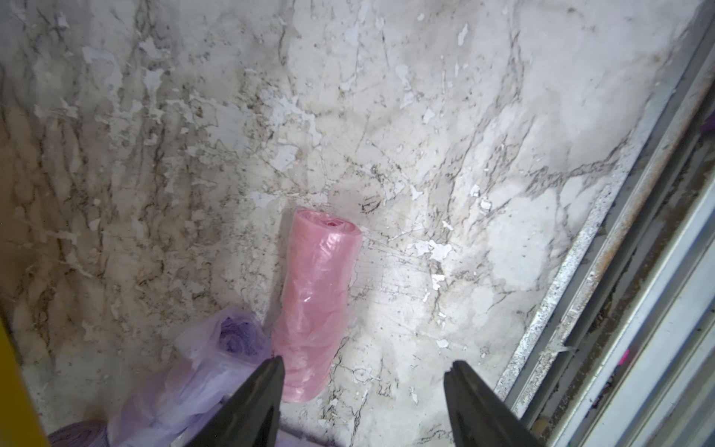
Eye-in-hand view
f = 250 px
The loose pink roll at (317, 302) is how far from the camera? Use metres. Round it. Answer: about 0.13 m
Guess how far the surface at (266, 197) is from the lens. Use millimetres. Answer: about 150 mm
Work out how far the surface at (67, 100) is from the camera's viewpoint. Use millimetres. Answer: about 144 mm
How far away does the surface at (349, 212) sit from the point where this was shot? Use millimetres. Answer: about 149 mm
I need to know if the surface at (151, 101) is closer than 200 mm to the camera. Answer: yep
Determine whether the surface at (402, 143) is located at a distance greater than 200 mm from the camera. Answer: nope
